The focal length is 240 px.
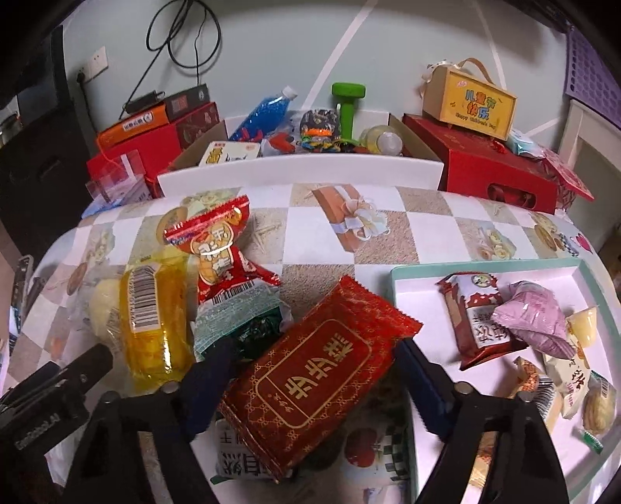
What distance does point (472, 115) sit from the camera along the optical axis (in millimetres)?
349

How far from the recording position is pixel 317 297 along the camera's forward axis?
186 mm

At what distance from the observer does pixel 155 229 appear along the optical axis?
0.228 metres

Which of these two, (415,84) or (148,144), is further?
(415,84)

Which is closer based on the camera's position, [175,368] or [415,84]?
[175,368]

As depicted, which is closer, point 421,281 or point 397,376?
point 397,376

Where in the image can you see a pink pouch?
(532, 313)

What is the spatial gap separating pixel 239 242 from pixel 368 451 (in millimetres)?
202

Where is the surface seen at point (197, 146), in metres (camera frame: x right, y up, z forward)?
(-0.230, 0.252, 0.381)

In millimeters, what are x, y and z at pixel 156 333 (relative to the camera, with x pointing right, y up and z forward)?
(-97, -37, 121)

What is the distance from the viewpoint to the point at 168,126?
1.033 ft

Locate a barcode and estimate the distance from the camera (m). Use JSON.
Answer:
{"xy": [151, 322], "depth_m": 0.120}

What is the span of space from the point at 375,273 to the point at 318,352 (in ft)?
0.332

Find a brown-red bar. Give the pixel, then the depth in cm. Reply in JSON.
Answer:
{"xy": [474, 313], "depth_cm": 13.9}

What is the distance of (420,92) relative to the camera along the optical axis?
0.403m

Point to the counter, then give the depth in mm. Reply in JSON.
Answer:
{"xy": [322, 247], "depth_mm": 213}

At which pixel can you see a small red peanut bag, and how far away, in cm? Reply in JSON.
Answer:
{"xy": [217, 252], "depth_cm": 15.1}

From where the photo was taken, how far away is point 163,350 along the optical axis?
0.120 meters

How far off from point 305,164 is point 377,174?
92 mm

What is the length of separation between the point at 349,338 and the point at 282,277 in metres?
0.091

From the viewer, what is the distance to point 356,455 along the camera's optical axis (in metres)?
0.111

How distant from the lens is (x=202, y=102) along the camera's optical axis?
0.408 meters
